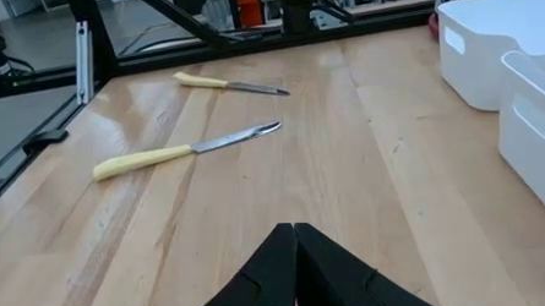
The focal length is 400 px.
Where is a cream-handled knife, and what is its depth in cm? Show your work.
Position in the image: (119, 164)
Endpoints: (93, 172), (280, 122)
Span in pixels = sqrt((280 - 93)^2 + (172 - 122)^2) = 194 px
Actual span ≈ 21.8 cm
Depth = focal length * actual span / span in pixels = 400 * 21.8 / 194 = 44.9 cm
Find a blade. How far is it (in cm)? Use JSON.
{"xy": [257, 131], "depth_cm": 45.7}
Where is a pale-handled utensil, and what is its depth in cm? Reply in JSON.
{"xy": [190, 81], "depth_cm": 62.5}
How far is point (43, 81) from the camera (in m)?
0.756
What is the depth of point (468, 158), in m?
0.344
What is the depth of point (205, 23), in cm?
69.3
